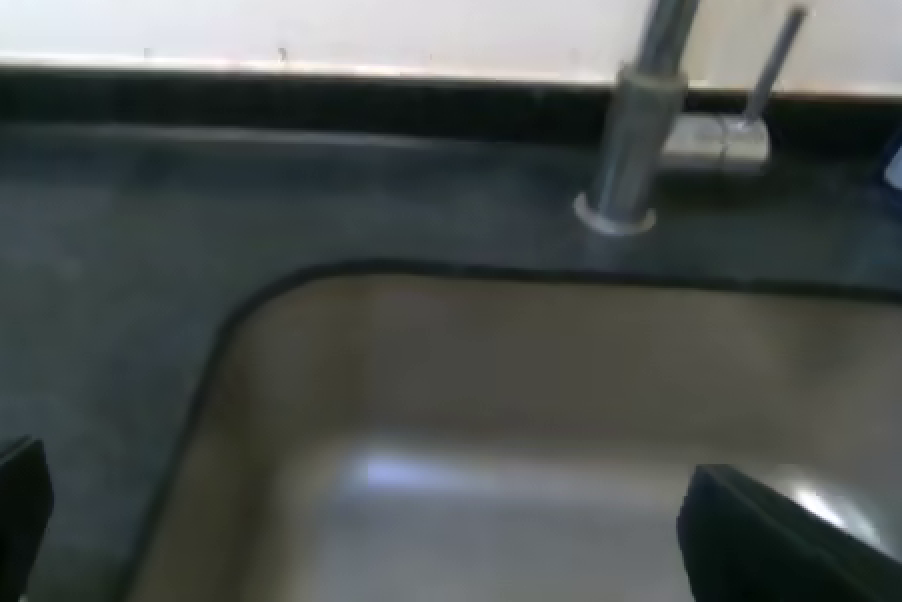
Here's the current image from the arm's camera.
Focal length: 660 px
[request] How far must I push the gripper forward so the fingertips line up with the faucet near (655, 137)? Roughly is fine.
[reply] About 29 centimeters.
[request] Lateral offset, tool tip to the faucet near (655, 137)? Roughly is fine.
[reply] It comes to 16 centimeters to the right.
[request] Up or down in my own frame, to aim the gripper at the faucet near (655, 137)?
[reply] Move down.
